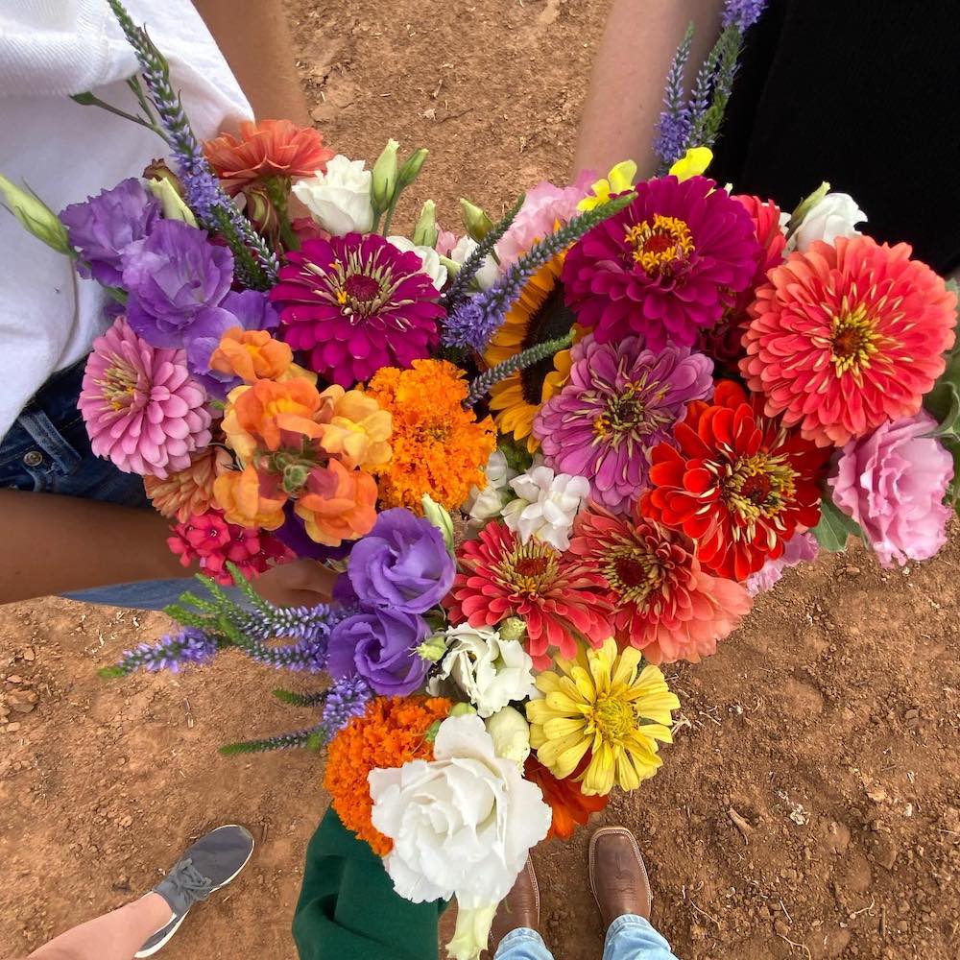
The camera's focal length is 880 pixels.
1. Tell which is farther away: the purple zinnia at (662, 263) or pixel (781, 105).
pixel (781, 105)
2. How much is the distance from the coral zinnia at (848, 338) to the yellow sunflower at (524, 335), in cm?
15.8 cm
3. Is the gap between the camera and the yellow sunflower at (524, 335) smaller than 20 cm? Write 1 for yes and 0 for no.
0
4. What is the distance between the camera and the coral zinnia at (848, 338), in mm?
392 mm
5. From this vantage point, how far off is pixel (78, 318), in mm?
476 mm
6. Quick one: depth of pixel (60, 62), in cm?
38.8 cm
